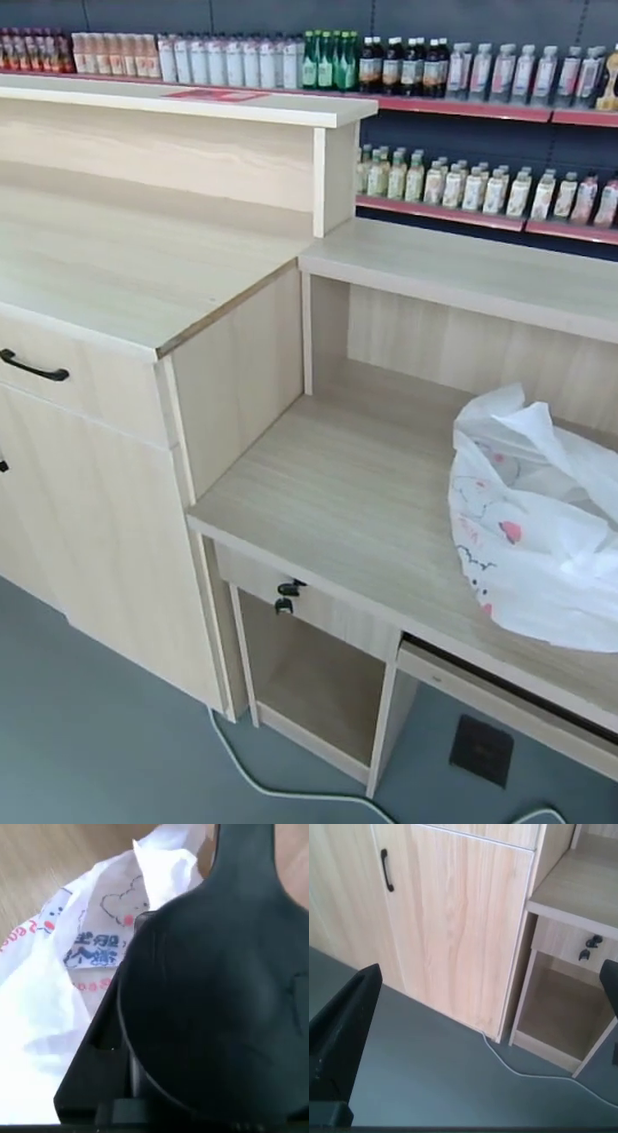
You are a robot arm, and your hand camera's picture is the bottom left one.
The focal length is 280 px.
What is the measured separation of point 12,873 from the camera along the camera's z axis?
35.9 centimetres

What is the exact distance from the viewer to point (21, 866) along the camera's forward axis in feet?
1.197

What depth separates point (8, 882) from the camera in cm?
35.2

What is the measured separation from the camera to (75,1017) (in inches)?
7.99
